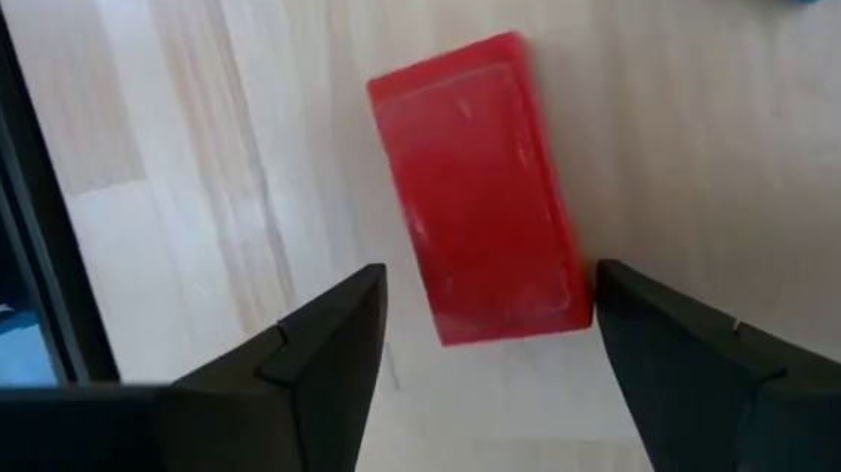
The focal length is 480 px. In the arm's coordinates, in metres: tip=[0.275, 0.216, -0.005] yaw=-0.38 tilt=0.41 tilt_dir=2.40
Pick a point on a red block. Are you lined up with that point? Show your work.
Red block: pixel (478, 190)
Where the gripper would land: (497, 284)
Gap right in the picture ≈ 0.000 m
Gap up in the picture ≈ 0.024 m
Picture right, in the arm's axes = (cos(yaw), sin(yaw)) = (cos(-0.38), sin(-0.38)) = (0.929, -0.371)
Picture up, in the arm's axes = (-sin(yaw), cos(yaw)) = (0.371, 0.929)
Move = gap right * picture right + gap up * picture up = 0.000 * (0.929, -0.371) + 0.024 * (0.371, 0.929) = (0.009, 0.022) m
Goal = tip + move = (0.275, 0.216) + (0.009, 0.022) = (0.284, 0.238) m
Distance to move = sqrt(0.009^2 + 0.022^2) = 0.024 m
Lined up (within 0.02 m)? 0.024 >= 0.02, so no
